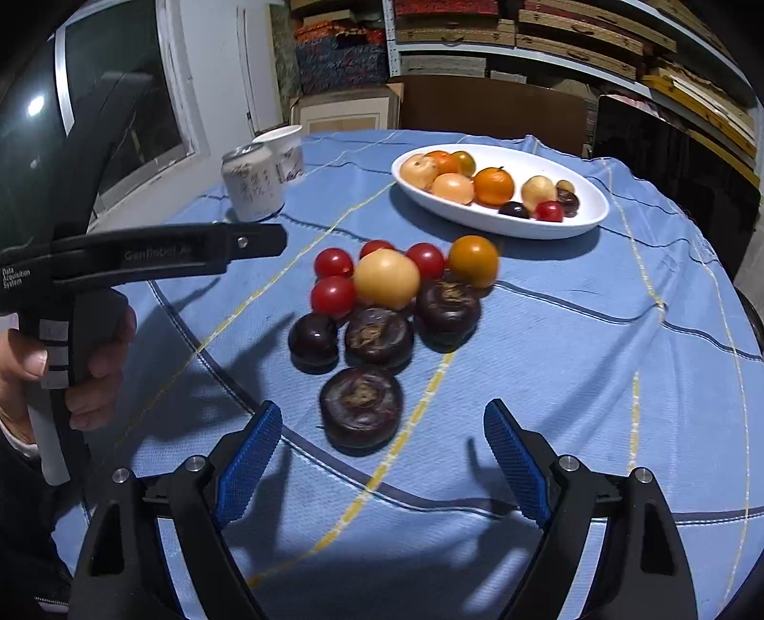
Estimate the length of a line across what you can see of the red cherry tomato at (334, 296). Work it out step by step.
True size ≈ 2.9 cm
Edge pixels: (311, 290), (355, 302)
Apparent size = √((355 − 311)² + (302 − 290)²) = 46 px
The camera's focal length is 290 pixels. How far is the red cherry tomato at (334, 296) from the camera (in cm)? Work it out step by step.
Distance = focal length × true size ÷ apparent size = 290 × 2.9 ÷ 46 = 18.3 cm
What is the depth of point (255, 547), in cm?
10.2
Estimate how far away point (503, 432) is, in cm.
9.3
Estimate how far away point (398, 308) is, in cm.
18.3
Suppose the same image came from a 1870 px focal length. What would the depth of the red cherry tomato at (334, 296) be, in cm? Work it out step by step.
Distance = focal length × true size ÷ apparent size = 1870 × 2.9 ÷ 46 = 117.9 cm
